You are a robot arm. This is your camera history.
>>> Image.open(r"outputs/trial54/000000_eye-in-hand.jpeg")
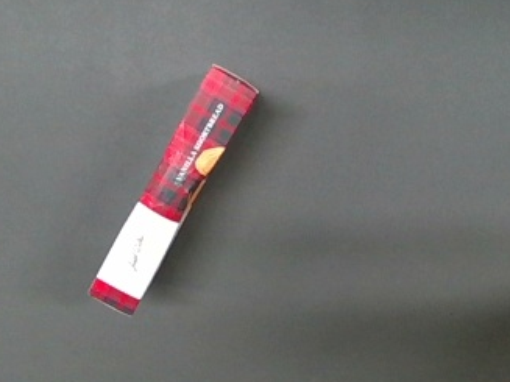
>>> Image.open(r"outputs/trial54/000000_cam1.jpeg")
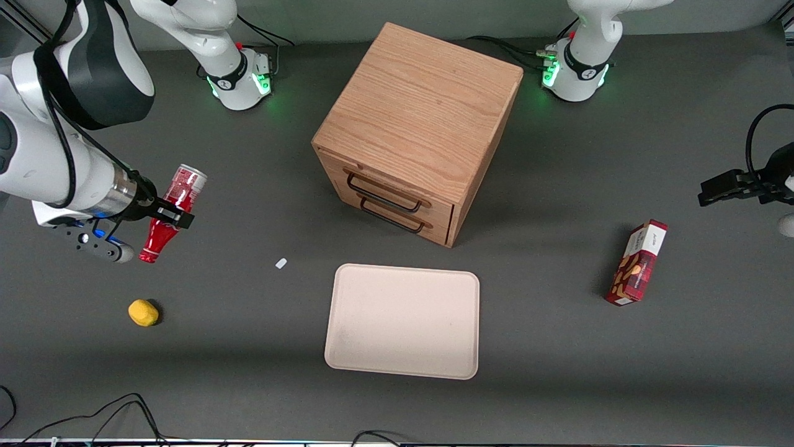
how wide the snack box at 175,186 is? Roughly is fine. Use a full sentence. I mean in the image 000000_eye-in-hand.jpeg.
Measured across, the snack box at 175,186 comes to 4 centimeters.
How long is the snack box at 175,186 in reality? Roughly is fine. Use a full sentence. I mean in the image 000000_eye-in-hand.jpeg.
At its longest, the snack box at 175,186 measures roughly 21 centimeters.
